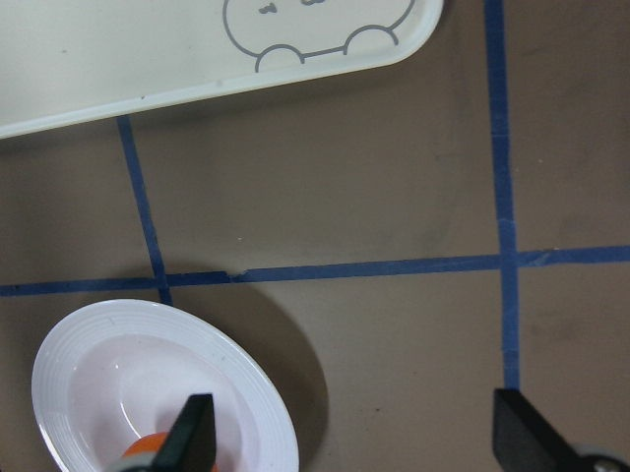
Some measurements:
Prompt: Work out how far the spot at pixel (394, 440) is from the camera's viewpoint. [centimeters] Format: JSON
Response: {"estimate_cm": 33.5}

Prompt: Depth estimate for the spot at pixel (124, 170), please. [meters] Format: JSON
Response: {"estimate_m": 0.324}

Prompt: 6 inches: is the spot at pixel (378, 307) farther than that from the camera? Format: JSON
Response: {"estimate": true}

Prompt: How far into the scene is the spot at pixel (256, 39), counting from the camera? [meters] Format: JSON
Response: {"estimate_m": 0.276}

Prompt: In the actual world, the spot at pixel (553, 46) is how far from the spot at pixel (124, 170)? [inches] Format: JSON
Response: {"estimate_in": 11.1}

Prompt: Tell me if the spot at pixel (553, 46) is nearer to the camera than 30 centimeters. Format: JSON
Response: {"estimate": true}

